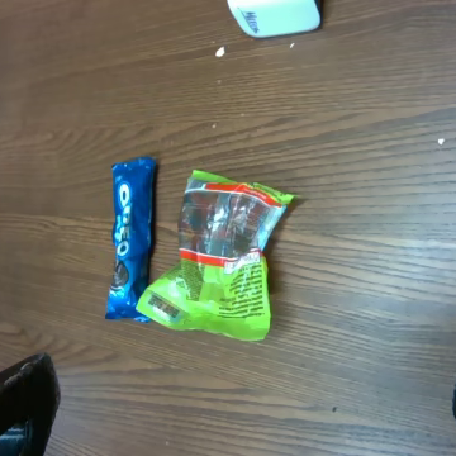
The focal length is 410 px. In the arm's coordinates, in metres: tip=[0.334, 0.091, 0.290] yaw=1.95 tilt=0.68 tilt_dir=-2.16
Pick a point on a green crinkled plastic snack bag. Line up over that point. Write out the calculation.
Green crinkled plastic snack bag: pixel (208, 297)
Spot straight below the gripper: (396, 301)
Error right in the image ≈ -0.169 m
Error up in the image ≈ 0.002 m
Image right, in the arm's axes = (cos(yaw), sin(yaw)) = (cos(1.95), sin(1.95)) = (-0.370, 0.929)
Image up, in the arm's axes = (-sin(yaw), cos(yaw)) = (-0.929, -0.370)
Move = error right * image right + error up * image up = -0.169 * (-0.370, 0.929) + 0.002 * (-0.929, -0.370) = (0.061, -0.158) m
Target = tip + move = (0.334, 0.091) + (0.061, -0.158) = (0.395, -0.067) m
Length of the move = sqrt(0.061^2 + (-0.158)^2) = 0.169 m
Lined up before the move (within 0.02 m)? 0.169 >= 0.02, so no
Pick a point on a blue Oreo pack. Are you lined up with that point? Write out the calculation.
Blue Oreo pack: pixel (132, 172)
Spot straight below the gripper: (396, 301)
Error right in the image ≈ -0.291 m
Error up in the image ≈ 0.143 m
Image right, in the arm's axes = (cos(yaw), sin(yaw)) = (cos(1.95), sin(1.95)) = (-0.370, 0.929)
Image up, in the arm's axes = (-sin(yaw), cos(yaw)) = (-0.929, -0.370)
Move = error right * image right + error up * image up = -0.291 * (-0.370, 0.929) + 0.143 * (-0.929, -0.370) = (-0.025, -0.323) m
Target = tip + move = (0.334, 0.091) + (-0.025, -0.323) = (0.309, -0.232) m
Length of the move = sqrt((-0.025)^2 + (-0.323)^2) = 0.324 m
Lined up (within 0.02 m)? 0.324 >= 0.02, so no
